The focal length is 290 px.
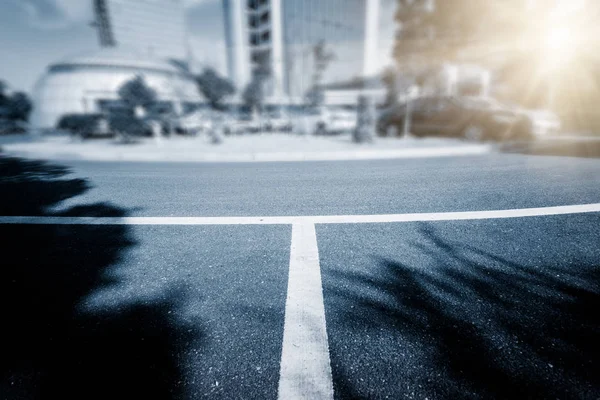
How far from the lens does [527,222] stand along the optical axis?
3514 mm

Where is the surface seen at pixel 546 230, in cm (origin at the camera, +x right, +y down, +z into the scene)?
(273, 34, 326)

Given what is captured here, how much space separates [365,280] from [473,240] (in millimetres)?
1469

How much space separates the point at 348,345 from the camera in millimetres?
1766

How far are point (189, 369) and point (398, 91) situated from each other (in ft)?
57.7

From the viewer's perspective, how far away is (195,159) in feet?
31.2

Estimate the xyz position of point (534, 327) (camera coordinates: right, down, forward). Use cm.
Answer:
(148, 80, 185)

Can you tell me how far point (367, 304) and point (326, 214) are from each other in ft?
6.36

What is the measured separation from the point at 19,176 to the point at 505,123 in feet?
46.3

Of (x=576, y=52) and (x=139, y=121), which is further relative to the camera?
(x=576, y=52)

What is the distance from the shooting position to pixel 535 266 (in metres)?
2.56

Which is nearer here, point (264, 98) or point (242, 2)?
point (264, 98)

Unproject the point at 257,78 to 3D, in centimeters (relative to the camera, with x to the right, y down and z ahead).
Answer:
(-413, -1181, 2861)

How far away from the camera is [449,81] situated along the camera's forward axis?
36.1 m

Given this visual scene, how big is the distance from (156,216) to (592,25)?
82.0 feet

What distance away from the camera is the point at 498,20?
69.5ft

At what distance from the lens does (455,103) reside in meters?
11.6

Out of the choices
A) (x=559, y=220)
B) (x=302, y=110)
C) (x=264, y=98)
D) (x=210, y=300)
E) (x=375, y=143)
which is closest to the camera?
(x=210, y=300)

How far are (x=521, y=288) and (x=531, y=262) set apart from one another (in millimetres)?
541

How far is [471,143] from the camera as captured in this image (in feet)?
34.1

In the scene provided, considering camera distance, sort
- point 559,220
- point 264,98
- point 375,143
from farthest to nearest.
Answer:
point 264,98 > point 375,143 > point 559,220

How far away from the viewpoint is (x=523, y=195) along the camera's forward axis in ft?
14.8

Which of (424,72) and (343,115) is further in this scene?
(424,72)
